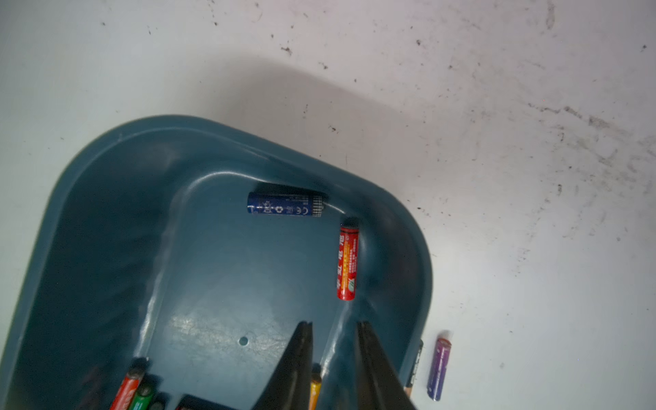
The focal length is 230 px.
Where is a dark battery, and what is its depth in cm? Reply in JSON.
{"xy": [270, 204], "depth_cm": 15.0}
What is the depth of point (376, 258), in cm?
15.8
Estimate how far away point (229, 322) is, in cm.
16.1
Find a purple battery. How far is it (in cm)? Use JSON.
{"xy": [442, 346], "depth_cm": 18.2}
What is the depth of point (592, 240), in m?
0.206
